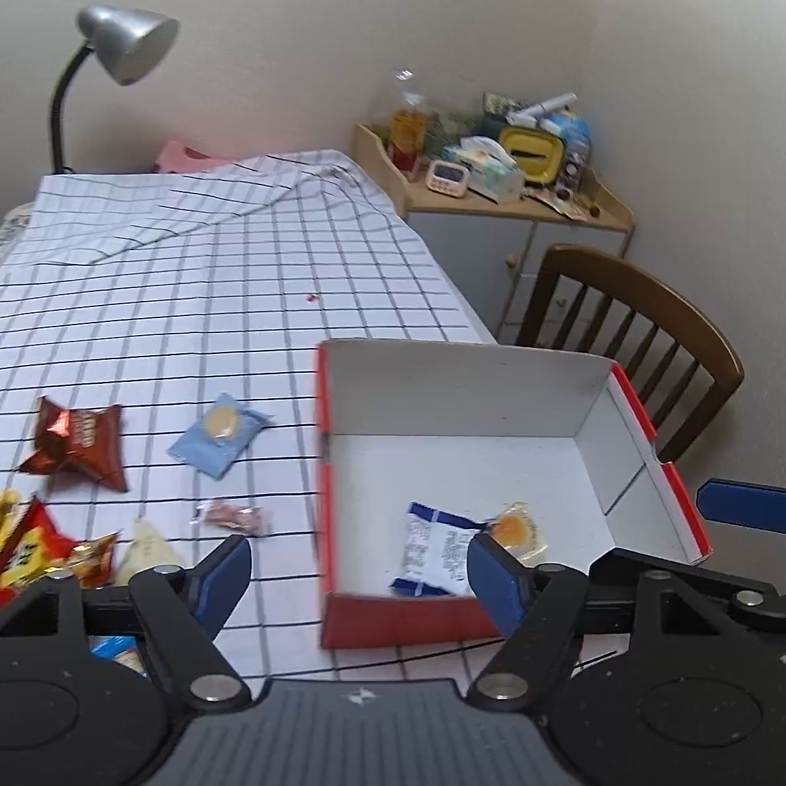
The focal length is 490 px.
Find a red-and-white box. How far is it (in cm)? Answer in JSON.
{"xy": [464, 429], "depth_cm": 47.1}
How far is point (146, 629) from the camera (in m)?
0.07
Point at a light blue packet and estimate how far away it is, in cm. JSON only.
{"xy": [229, 426], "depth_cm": 43.3}
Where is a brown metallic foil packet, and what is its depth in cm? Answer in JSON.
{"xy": [80, 438], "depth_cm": 36.4}
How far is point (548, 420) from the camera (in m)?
0.47
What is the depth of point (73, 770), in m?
0.04
